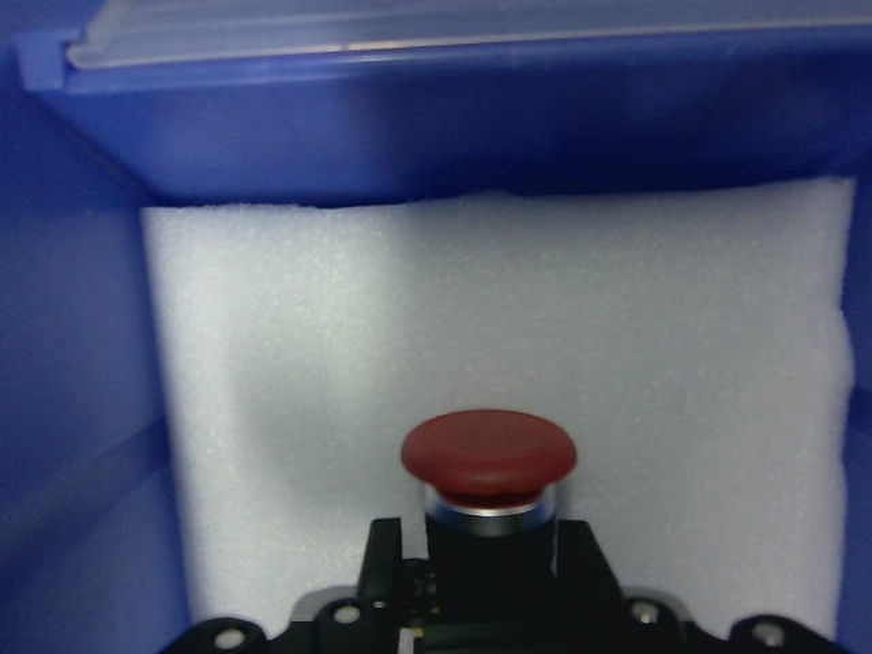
(1) Does the red cap measure wider than 2 centimeters across? True or false?
Solution: True
(2) Say the depth of the red cap. Answer in centimetres. No need to be exact.
Solution: Around 13 centimeters
